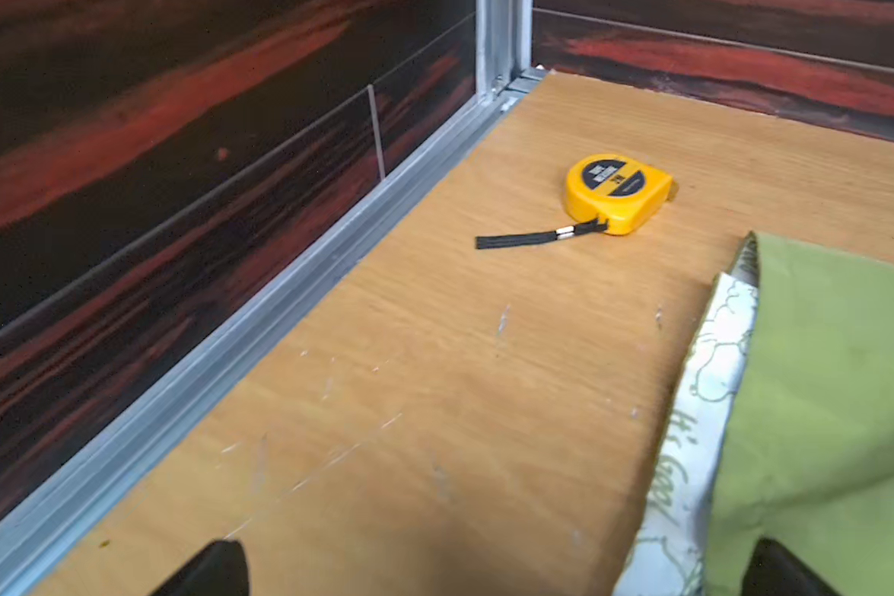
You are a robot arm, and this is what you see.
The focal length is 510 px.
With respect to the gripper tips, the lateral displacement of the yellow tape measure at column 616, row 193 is 0.08 meters to the right.
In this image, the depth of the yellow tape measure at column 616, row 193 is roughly 0.32 meters.
